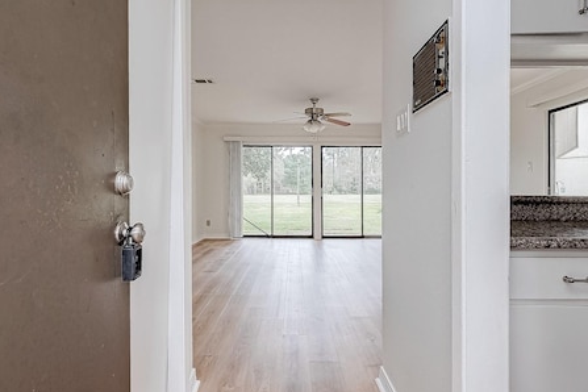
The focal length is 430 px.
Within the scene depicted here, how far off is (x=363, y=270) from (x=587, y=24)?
13.3 ft

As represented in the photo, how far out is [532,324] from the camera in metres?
1.41

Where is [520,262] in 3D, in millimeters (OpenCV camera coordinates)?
(741, 218, 1418)

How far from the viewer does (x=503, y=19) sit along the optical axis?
1.18 metres

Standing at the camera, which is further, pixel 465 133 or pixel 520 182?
pixel 520 182

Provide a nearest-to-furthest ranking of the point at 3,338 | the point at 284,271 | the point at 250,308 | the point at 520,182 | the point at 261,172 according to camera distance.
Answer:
the point at 3,338 → the point at 520,182 → the point at 250,308 → the point at 284,271 → the point at 261,172

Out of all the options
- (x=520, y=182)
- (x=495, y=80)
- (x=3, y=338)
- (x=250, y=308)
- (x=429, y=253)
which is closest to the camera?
(x=3, y=338)

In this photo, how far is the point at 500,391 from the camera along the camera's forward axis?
3.92 ft

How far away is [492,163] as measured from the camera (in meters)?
1.19

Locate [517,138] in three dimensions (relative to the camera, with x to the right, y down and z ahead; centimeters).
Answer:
(127, -33, 246)

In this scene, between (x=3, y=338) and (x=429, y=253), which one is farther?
(x=429, y=253)

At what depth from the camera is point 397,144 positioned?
200 centimetres

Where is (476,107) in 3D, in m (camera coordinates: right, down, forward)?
(0.50, -0.24, 1.19)

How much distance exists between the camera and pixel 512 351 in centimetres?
141

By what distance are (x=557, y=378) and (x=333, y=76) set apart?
4.20 metres

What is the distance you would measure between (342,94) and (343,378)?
14.4 ft

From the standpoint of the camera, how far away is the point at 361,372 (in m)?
2.43

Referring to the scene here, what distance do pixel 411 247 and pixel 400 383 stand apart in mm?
642

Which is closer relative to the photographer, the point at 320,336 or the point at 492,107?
the point at 492,107

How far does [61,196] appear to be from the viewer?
0.80 metres

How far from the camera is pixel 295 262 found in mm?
6048

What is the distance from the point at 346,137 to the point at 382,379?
6759 mm

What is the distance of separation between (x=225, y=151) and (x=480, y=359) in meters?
7.87
